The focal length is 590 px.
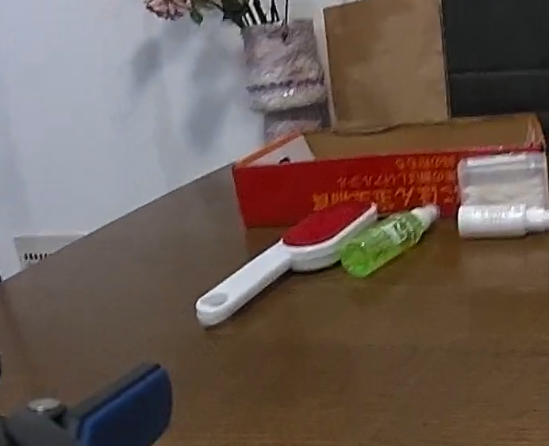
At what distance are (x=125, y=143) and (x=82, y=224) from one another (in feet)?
0.870

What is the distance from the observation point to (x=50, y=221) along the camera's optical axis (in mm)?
1451

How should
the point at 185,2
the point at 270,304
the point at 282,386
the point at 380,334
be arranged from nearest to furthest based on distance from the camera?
the point at 282,386
the point at 380,334
the point at 270,304
the point at 185,2

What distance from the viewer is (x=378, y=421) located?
0.283m

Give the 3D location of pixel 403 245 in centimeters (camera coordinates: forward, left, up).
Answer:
(48.6, -10.7, -1.9)

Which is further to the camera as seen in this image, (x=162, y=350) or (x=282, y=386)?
(x=162, y=350)

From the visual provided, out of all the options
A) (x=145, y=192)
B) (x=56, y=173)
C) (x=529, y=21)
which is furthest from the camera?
(x=56, y=173)

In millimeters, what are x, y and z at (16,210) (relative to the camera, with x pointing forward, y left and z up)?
(1502, 707, 34)

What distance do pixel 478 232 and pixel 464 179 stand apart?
0.054 meters

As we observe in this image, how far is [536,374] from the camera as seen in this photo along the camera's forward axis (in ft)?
0.947

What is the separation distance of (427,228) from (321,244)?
128 millimetres

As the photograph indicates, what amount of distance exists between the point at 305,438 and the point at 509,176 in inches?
13.01

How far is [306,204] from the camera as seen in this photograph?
62.1 centimetres

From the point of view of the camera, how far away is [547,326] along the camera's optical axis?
1.101 ft

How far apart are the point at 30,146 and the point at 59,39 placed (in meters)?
0.291

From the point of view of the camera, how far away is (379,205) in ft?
1.949

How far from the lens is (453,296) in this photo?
0.403 meters

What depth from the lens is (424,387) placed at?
0.990ft

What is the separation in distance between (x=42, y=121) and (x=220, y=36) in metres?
0.550

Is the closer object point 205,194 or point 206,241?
point 206,241

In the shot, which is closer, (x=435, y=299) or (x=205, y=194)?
(x=435, y=299)

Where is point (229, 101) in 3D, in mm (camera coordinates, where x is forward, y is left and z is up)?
(1127, 90, 232)

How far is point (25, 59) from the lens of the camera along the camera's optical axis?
133.0 cm
